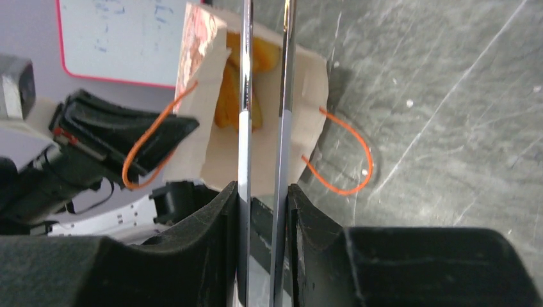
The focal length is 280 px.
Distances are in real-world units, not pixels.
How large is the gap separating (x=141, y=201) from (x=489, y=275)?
0.563 metres

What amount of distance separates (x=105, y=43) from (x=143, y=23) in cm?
9.7

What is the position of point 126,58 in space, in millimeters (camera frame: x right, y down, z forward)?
(-339, -212, 622)

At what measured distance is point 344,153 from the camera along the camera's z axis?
14.07 inches

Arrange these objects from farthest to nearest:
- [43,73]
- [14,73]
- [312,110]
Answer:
[43,73] > [312,110] > [14,73]

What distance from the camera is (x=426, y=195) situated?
279 mm

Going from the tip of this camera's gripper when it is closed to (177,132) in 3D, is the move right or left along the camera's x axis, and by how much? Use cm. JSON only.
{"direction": "left", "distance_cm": 10.5}

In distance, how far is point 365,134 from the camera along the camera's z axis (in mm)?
331

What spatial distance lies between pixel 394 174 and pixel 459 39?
0.471 feet

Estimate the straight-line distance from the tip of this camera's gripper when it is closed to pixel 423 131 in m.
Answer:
0.203

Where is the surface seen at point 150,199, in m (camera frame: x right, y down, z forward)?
(-0.235, 0.089, 0.517)

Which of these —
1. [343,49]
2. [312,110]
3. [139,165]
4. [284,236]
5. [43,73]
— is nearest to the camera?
[284,236]

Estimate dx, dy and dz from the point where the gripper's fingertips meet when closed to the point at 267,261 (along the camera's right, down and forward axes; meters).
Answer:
(-0.010, 0.180, 0.354)

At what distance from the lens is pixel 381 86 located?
310 millimetres

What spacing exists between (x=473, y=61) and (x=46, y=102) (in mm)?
389

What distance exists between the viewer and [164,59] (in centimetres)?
63.4

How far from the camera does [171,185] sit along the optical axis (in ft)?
1.730

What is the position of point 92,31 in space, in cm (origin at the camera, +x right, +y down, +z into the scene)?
(-39.9, -26.3, 59.6)

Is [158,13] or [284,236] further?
[158,13]

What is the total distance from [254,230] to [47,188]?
341 mm

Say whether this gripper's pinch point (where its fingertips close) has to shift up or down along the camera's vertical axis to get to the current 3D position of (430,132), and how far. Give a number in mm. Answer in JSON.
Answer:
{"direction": "up", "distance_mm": 38}

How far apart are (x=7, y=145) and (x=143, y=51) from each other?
0.363 m

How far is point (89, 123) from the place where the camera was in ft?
0.865

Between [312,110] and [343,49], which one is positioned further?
[312,110]

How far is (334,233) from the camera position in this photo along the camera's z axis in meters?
0.078

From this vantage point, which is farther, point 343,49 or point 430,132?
point 343,49

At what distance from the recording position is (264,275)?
0.523 m
